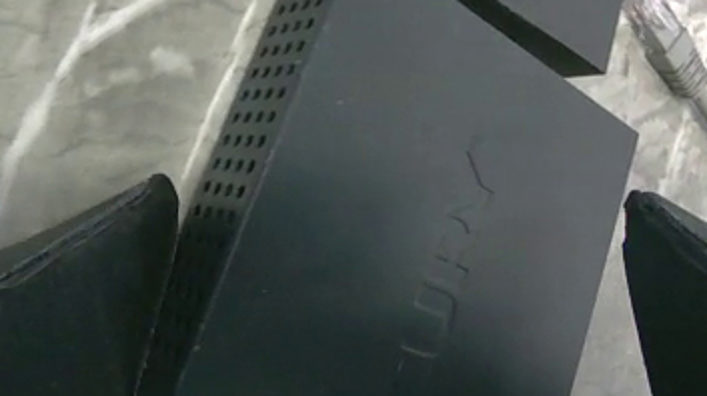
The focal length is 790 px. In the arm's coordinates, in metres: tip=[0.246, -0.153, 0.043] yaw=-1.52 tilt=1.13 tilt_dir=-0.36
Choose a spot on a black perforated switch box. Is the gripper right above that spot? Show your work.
Black perforated switch box: at (431, 387)
Where the gripper would land: (373, 203)
Error right in the image ≈ 0.017 m
Error up in the image ≈ -0.038 m
Image right, in the arm's axes = (cos(yaw), sin(yaw)) = (cos(-1.52), sin(-1.52)) = (0.051, -0.999)
Image up, in the arm's axes = (-sin(yaw), cos(yaw)) = (0.999, 0.051)
Move = error right × image right + error up × image up = 0.017 × (0.051, -0.999) + (-0.038) × (0.999, 0.051) = (-0.037, -0.019) m
Goal = tip + move = (0.246, -0.153) + (-0.037, -0.019) = (0.209, -0.172) m
Length of the move = √((-0.037)² + (-0.019)²) = 0.042 m
Lined up (within 0.02 m)? 0.042 ≥ 0.02, so no
